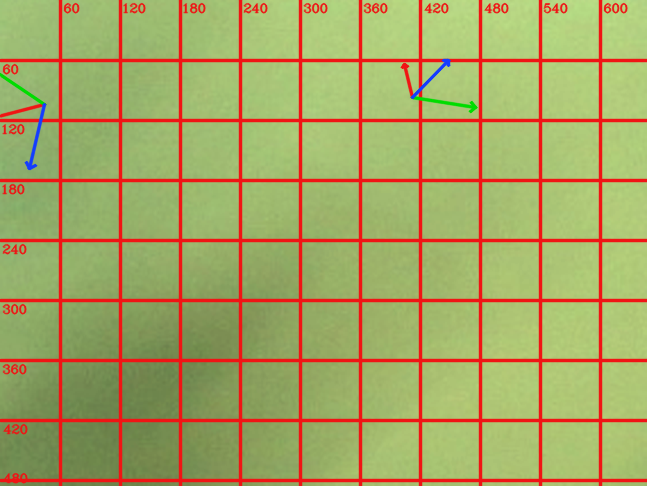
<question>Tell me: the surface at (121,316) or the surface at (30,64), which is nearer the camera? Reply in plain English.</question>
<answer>From the camera's viewpoint, the closer of the surface at (121,316) and the surface at (30,64) is the surface at (30,64).</answer>
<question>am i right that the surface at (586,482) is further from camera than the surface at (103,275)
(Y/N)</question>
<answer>Y.</answer>
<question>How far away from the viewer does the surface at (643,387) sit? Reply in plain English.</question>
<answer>The distance from the camera to the surface at (643,387) is 38.3 cm.</answer>
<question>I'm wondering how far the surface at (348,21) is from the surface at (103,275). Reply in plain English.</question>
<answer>The real-world distance between the surface at (103,275) and the surface at (348,21) is approximately 12.5 cm.</answer>
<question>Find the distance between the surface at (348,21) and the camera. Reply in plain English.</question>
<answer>The camera sees the surface at (348,21) at a depth of 27.7 cm.</answer>
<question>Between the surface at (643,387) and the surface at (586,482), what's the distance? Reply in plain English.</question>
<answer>The Euclidean distance from the surface at (643,387) to the surface at (586,482) measures 5.6 cm.</answer>
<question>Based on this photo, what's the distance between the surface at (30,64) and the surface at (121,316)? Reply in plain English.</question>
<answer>As the crow flies, the surface at (30,64) to the surface at (121,316) is 10.0 cm.</answer>
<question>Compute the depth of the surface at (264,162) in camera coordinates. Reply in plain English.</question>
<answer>The range from the camera to the surface at (264,162) is 29.9 cm.</answer>
